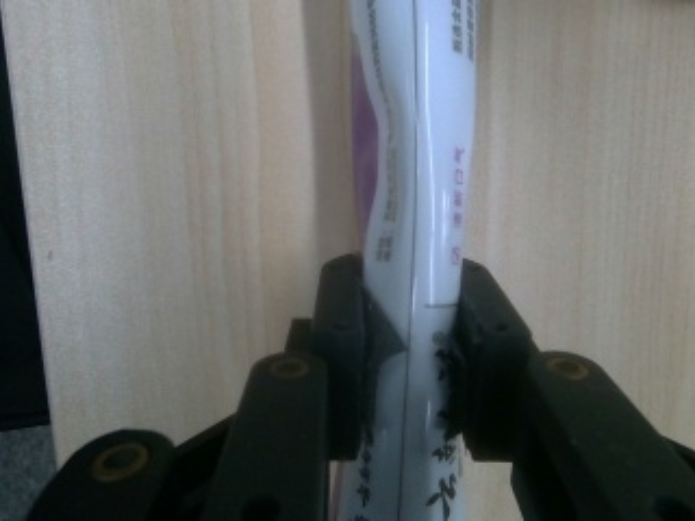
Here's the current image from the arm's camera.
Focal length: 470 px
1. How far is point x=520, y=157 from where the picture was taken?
roughly 12.2 cm
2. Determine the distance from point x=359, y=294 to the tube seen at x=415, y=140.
roughly 2.8 cm
